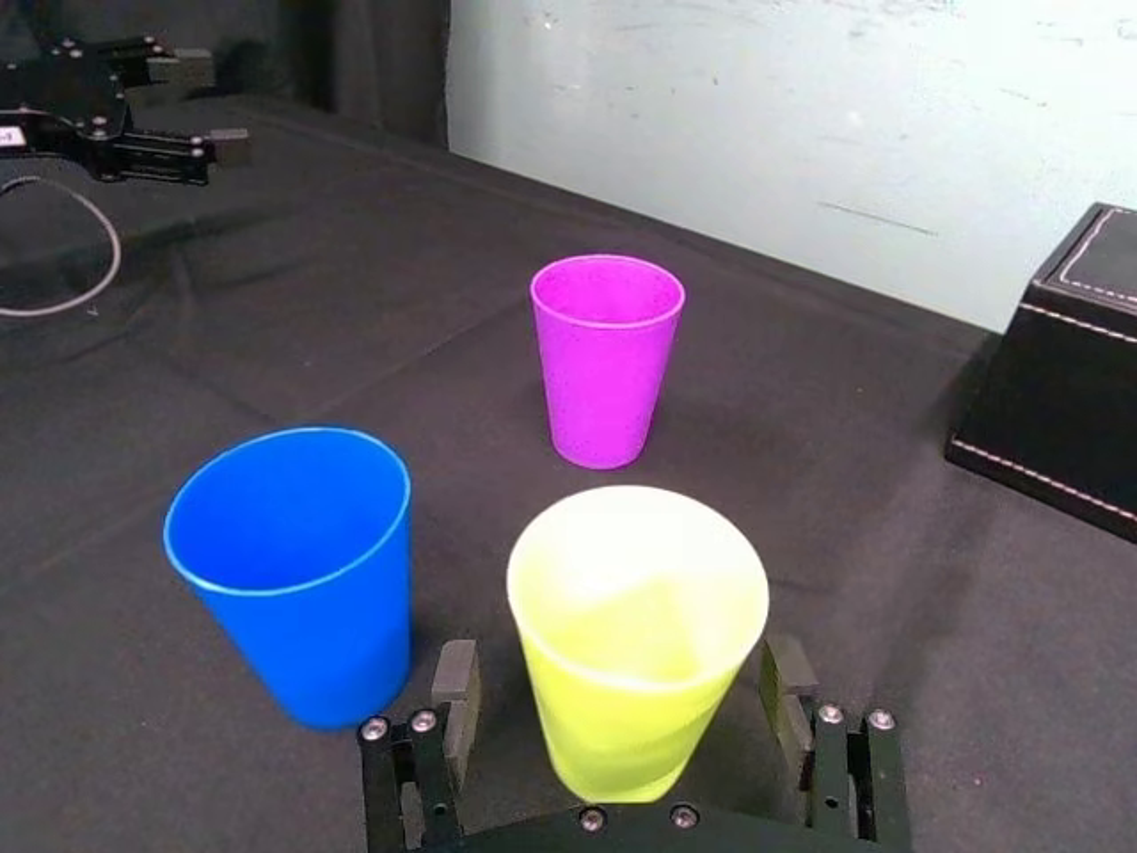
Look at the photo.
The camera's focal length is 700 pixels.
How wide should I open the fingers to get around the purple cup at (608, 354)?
2.1 inches
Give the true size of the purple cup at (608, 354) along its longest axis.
3.8 inches
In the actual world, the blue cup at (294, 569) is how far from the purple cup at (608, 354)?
5.5 inches
